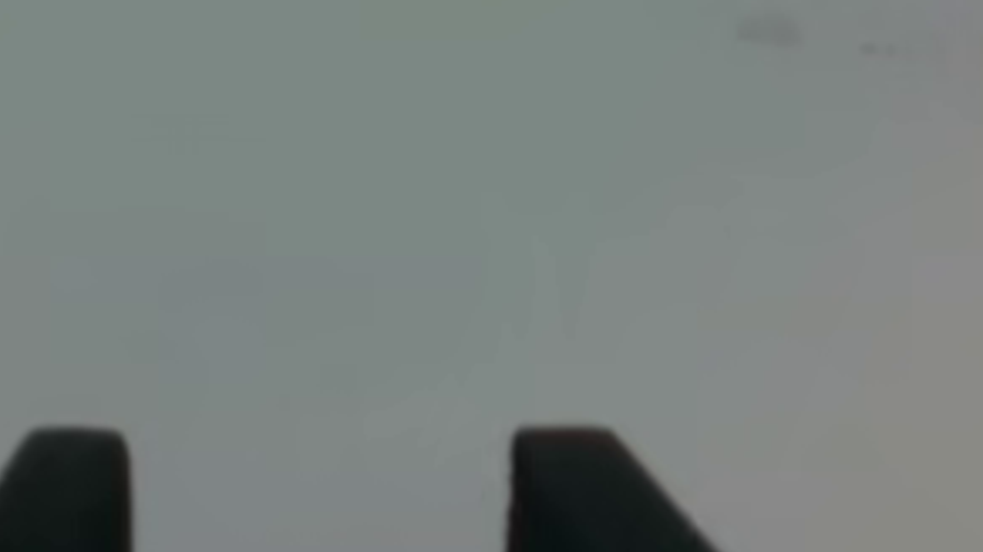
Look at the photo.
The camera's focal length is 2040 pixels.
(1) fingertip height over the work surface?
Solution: I'd estimate 8.8 in.
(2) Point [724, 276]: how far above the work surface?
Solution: It's 0.0 in up.
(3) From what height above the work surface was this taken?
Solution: It's 13.6 in up.
